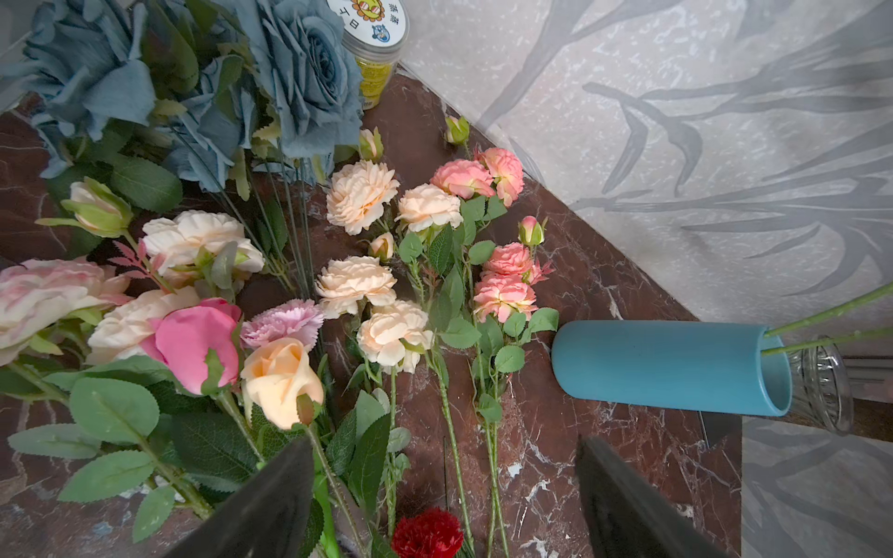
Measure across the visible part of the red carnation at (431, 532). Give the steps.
True size ≈ 6.1 cm
Edges: (394, 532), (462, 532)
Apparent size = 462 − 394 = 68 px
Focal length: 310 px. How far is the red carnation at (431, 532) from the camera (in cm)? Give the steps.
Depth = focal length × true size ÷ apparent size = 310 × 6.1 ÷ 68 = 27.8 cm
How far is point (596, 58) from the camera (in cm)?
34.5
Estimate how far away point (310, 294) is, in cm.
30.8
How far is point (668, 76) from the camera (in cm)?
33.5
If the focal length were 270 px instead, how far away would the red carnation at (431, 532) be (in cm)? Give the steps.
Depth = focal length × true size ÷ apparent size = 270 × 6.1 ÷ 68 = 24.2 cm
